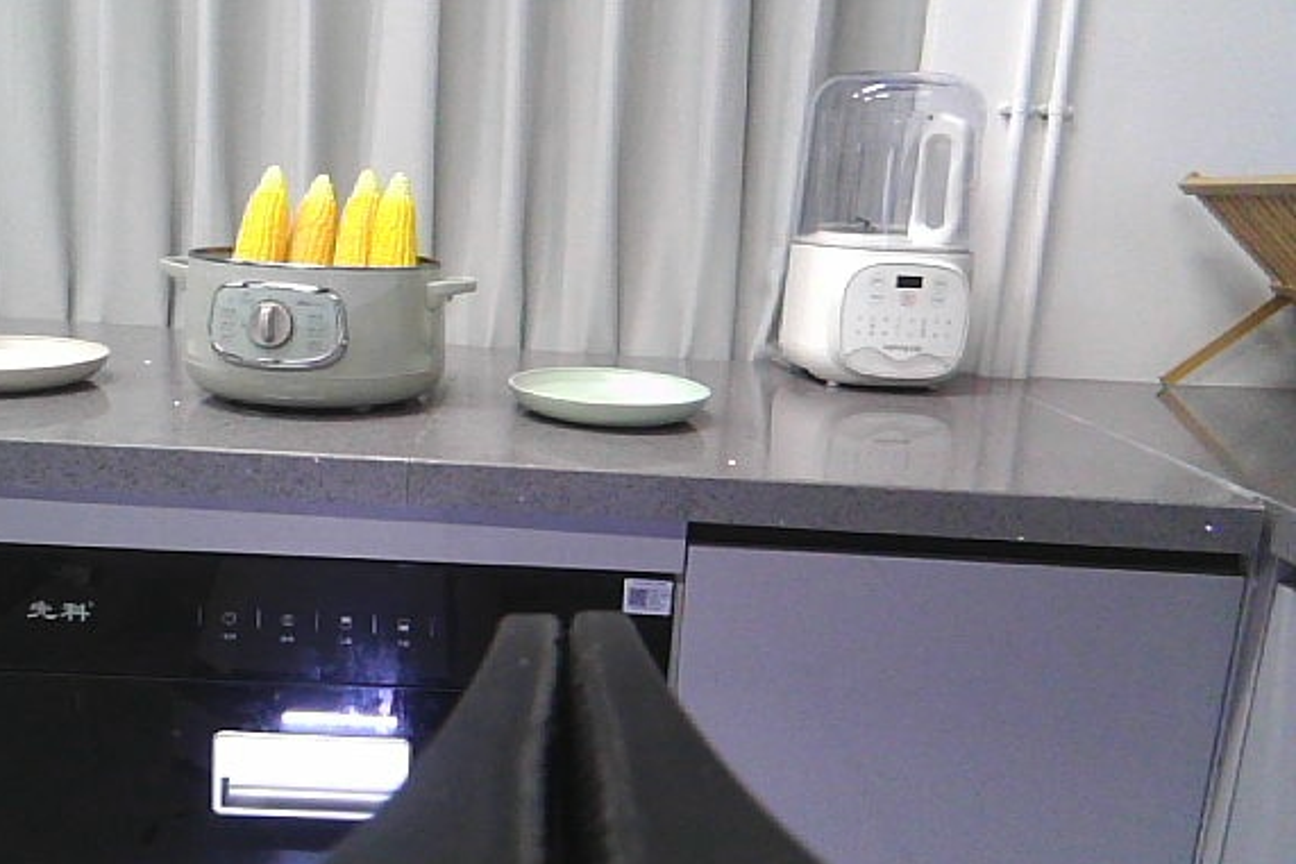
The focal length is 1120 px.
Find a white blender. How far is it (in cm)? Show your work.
Position in the image: (879, 264)
Edges: (869, 385), (893, 73)
Apparent size = √((893 - 869)² + (385 - 73)²) = 313 px
True size ≈ 36.2 cm
Distance from the camera = focal length · true size / apparent size = 1120 · 36.2 / 313 = 129.5 cm
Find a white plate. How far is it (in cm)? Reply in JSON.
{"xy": [66, 359], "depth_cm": 113.9}
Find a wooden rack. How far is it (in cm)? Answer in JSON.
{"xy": [1254, 207], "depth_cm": 134.2}
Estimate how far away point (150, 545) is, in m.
0.908
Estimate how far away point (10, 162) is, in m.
1.456
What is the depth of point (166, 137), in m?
1.470
